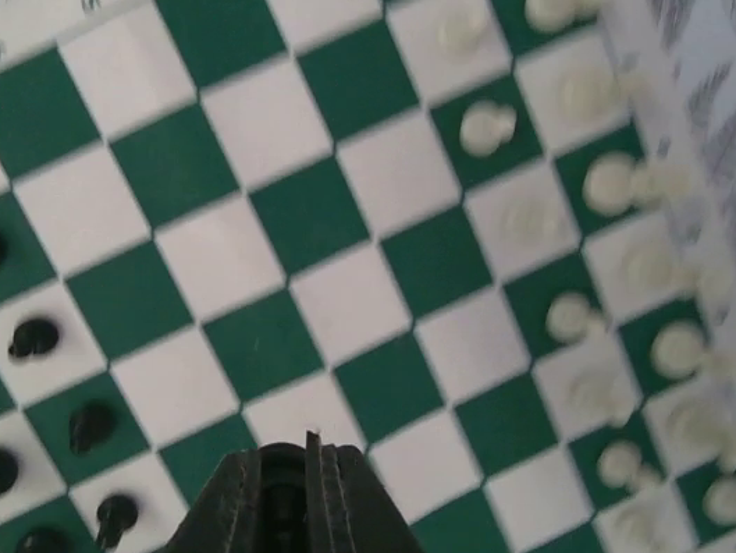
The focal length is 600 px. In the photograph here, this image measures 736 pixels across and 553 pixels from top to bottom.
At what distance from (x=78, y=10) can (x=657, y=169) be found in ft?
0.739

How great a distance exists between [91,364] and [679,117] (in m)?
0.246

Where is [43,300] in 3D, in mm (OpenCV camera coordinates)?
(-118, 9, 204)

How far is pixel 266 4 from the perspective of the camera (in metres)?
0.207

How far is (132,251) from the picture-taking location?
20.9 cm

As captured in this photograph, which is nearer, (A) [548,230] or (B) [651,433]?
(A) [548,230]

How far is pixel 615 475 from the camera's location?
10.52 inches

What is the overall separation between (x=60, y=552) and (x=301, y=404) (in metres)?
0.109

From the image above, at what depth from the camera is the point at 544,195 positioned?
0.793 ft

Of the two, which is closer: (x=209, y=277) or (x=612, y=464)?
(x=209, y=277)

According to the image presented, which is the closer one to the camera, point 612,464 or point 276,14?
point 276,14

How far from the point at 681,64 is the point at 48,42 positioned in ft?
0.776

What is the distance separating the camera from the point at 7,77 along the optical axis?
0.623 feet

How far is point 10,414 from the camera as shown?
0.207 meters

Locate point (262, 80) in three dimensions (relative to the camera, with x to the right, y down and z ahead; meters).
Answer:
(-0.038, -0.070, 0.210)

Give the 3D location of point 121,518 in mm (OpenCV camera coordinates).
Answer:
(-93, 92, 215)

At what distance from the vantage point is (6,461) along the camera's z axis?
205mm

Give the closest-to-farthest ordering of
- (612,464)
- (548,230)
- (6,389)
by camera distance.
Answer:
1. (6,389)
2. (548,230)
3. (612,464)

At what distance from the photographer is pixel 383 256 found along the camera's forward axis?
0.231 m

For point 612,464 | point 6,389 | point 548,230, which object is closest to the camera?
point 6,389

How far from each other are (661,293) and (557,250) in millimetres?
49

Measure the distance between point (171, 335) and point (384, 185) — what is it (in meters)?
0.097

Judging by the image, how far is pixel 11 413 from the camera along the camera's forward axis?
0.207 metres
